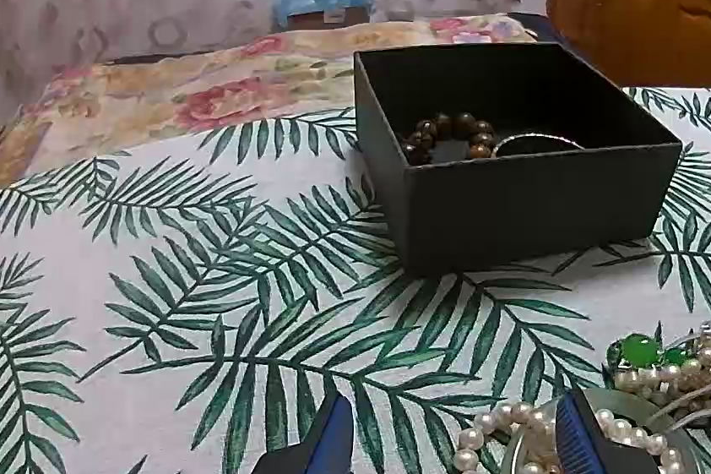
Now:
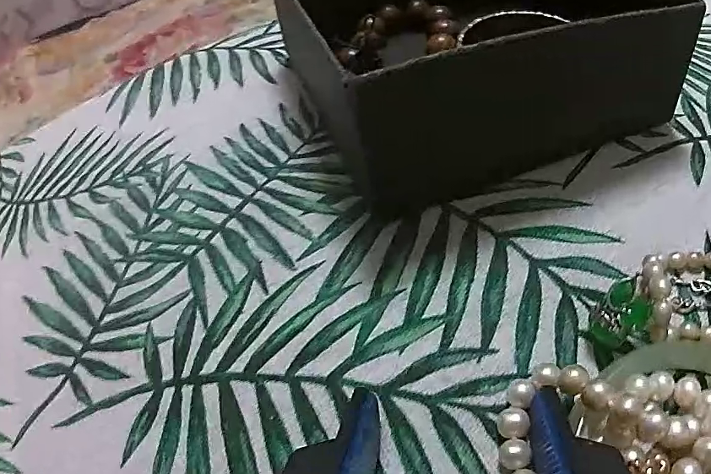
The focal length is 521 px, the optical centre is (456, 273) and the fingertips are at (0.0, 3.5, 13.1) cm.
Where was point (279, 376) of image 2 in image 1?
[317, 368]
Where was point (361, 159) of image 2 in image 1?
[404, 230]
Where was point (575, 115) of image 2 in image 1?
[571, 222]
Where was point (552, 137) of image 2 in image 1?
[552, 236]
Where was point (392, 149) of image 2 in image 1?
[429, 224]
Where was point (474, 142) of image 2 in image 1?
[490, 229]
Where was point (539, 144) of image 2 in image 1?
[540, 239]
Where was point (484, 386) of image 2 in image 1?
[466, 400]
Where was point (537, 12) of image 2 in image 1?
[559, 137]
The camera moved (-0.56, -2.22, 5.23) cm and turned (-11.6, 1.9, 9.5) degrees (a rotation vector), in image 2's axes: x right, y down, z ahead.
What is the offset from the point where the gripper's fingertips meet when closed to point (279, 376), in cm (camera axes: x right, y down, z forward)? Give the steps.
In image 1: (317, 368)
Lens distortion: small
Corrected for the turn = (317, 368) rotated by (11.6, -1.9, -9.5) degrees = (310, 285)
Parallax in y = 285 - 376 = -91 px
Pixels from centre = 285 - 273 = 12 px
Depth = (focal length * move down - pixels from centre * move ahead) / parallax = (521 * (-2.22) - 12 * 5.23) / (-91) = (-1156.62 - 62.76) / (-91) = -1219.38 / (-91) = 13.4 cm
Right of the camera ≈ -4.8 cm
Down from the camera ≈ 2.8 cm
From the fingertips = (right, down, depth) - fingertips = (-4.8, 2.8, 13.4) - (0.0, 3.5, 13.1) = (-4.8, -0.7, 0.3) cm
Between the fingers? maybe
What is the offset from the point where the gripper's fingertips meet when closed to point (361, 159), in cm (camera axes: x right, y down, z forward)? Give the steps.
In image 1: (404, 230)
Lens distortion: too large to triangulate
Estimated depth ≈ 14.0 cm
Right of the camera = (x - centre x) * depth / focal length = (361 - 456) * 14.0 / 521 = -2.6 cm
Down from the camera = (y - centre y) * depth / focal length = (159 - 273) * 14.0 / 521 = -3.1 cm
From the fingertips = (right, down, depth) - fingertips = (-2.6, -3.1, 14.0) - (0.0, 3.5, 13.1) = (-2.6, -6.6, 0.9) cm
Between the fingers? no
